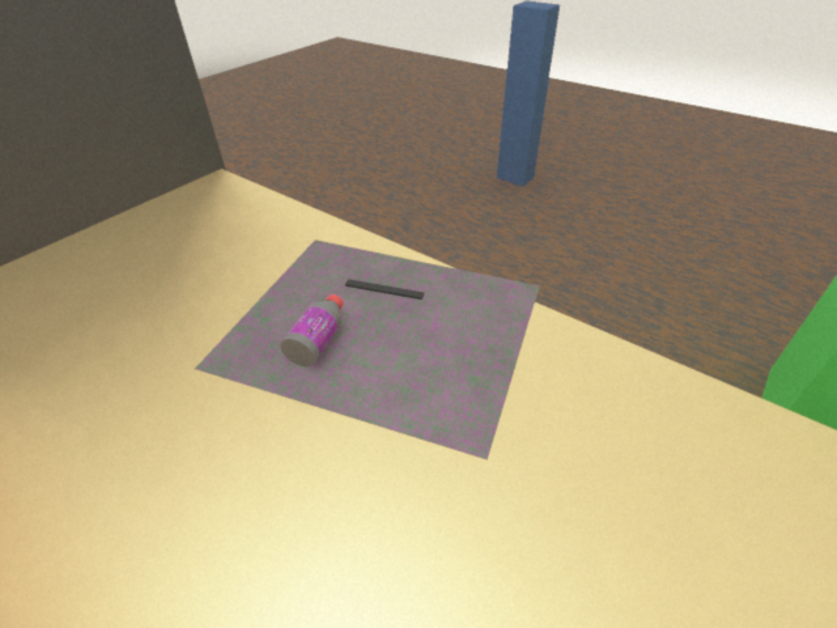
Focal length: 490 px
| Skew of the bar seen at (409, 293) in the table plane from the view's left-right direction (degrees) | 16 |
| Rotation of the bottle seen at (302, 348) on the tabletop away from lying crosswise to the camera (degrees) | 70 |
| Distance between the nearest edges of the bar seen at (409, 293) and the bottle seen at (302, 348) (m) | 0.08 |
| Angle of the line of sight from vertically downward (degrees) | 48 |
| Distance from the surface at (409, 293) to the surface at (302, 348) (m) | 0.25 |
